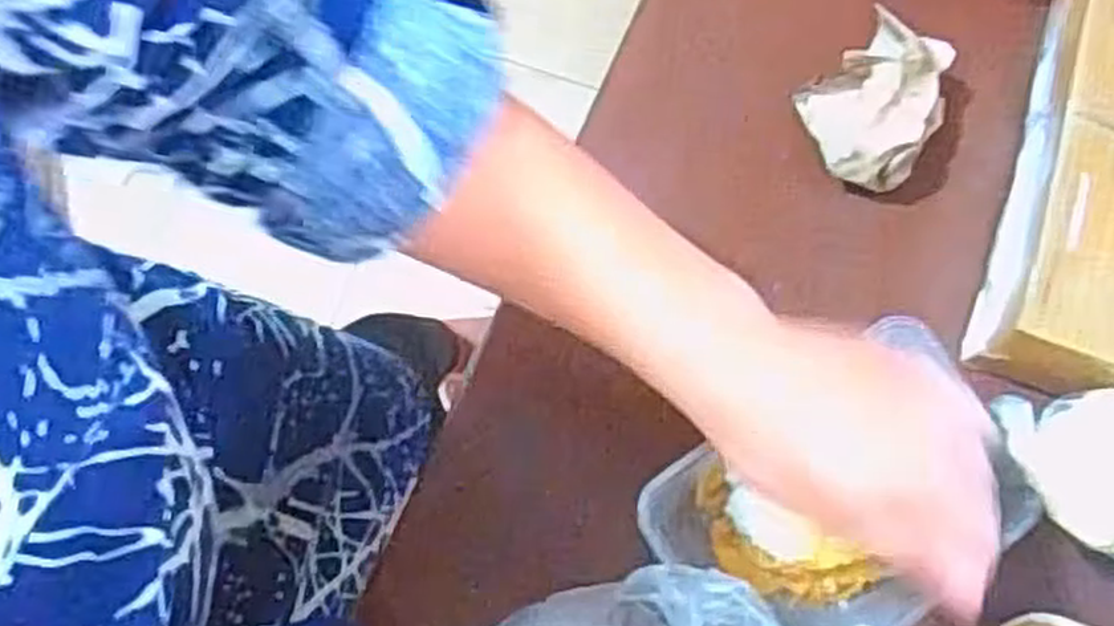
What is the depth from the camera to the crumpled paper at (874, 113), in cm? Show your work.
Edge pixels: (925, 35), (837, 182)
Real span across the view ≈ 9.3 cm
Span in the image = √((925 - 837)² + (182 - 35)²) = 171 px
Focal length ≈ 980 px
Depth = focal length × real span / span in the image = 980 × 9.3 / 171 = 53.3 cm
